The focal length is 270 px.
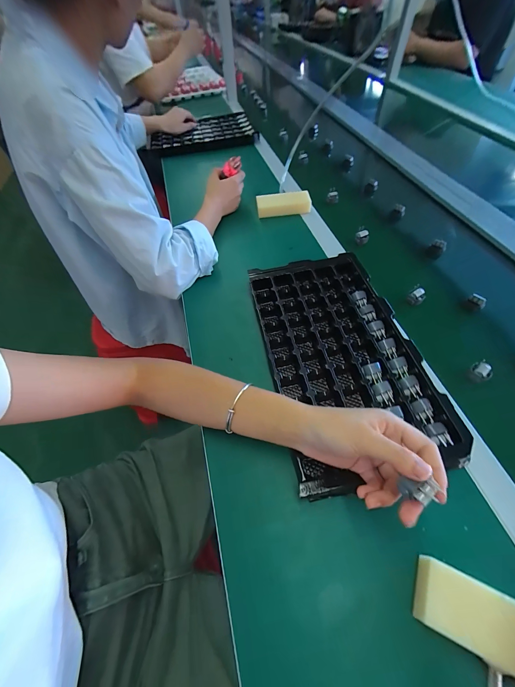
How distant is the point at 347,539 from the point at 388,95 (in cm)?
158.2

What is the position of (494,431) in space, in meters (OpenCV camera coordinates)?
(0.357, 0.132, 0.402)

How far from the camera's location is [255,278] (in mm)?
472

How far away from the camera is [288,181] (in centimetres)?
67.0

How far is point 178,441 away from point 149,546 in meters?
0.16

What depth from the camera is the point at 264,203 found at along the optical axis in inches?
24.12

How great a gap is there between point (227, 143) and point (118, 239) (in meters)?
0.65

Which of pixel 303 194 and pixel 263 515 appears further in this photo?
pixel 303 194

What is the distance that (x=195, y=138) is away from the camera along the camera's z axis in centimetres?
87.8

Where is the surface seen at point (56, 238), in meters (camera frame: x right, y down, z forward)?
(-0.404, -0.210, 0.536)

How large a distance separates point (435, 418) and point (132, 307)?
27.38 inches

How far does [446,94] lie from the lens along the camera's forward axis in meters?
1.18

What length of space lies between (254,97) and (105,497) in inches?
53.94

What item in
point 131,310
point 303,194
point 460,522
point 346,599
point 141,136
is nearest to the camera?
point 346,599

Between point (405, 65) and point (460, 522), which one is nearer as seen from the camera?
point (460, 522)

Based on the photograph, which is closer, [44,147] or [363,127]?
[44,147]

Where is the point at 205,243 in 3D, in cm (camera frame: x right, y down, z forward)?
(-9.7, -18.8, 49.8)

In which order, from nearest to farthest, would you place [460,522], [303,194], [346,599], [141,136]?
[346,599] → [460,522] → [303,194] → [141,136]

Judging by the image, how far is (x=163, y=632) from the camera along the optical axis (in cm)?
34.5

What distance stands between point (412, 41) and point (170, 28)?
4.684 feet

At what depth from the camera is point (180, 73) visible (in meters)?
1.09

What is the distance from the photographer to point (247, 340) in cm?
46.8

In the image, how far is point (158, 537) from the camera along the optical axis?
0.40 metres
